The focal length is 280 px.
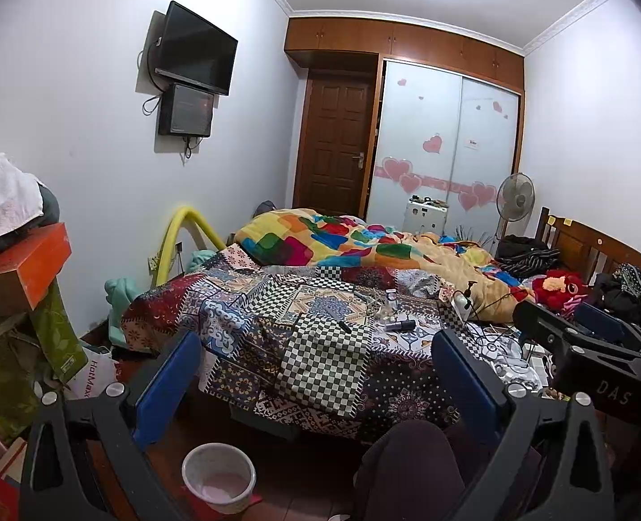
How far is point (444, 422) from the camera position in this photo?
0.522m

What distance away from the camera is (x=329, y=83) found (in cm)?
278.4

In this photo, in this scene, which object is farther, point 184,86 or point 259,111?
point 259,111

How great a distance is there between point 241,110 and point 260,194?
92.3cm

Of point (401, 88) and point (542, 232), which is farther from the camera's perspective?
point (401, 88)

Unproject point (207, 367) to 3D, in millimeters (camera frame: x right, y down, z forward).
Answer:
(-260, 248, 565)

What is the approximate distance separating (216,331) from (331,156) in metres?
2.877

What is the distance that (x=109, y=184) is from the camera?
0.932 m

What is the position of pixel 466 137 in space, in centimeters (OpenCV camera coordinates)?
(139.3, -116.0, 217.0)

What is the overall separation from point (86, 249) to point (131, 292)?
0.299m

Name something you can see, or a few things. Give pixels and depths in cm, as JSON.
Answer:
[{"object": "white waste bin", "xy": [219, 476], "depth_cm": 57.5}]

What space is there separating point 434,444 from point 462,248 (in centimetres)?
147.4

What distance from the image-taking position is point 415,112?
219.5 cm

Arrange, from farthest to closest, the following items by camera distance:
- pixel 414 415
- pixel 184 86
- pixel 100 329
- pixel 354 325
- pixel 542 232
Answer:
pixel 542 232, pixel 184 86, pixel 100 329, pixel 354 325, pixel 414 415

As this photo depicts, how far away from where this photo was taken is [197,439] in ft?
2.332

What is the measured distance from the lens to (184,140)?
1.355 metres

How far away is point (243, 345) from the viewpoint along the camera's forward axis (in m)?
0.616

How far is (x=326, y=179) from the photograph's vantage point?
3196mm
